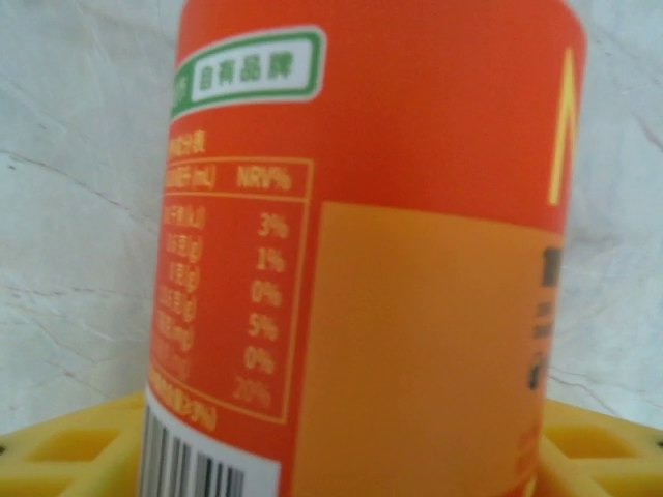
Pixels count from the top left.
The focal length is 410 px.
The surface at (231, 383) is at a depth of 5 cm.
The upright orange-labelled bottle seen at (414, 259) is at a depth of 5 cm.
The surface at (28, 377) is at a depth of 9 cm.
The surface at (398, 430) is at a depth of 5 cm.
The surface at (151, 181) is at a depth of 9 cm.
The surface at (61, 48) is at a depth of 9 cm.
